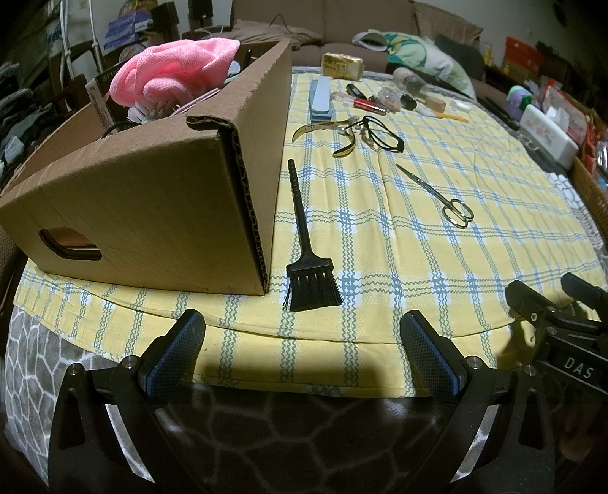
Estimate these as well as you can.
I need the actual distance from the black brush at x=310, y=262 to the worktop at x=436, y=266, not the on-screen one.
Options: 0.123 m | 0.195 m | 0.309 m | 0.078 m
0.078 m
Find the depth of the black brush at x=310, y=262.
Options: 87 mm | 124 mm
124 mm
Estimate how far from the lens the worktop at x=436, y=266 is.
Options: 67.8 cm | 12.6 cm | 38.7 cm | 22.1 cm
12.6 cm
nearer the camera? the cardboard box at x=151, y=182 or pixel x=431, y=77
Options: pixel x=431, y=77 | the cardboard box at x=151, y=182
the cardboard box at x=151, y=182
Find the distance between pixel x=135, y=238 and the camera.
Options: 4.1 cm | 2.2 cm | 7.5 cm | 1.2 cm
7.5 cm
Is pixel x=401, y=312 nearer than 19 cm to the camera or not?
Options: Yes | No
Yes
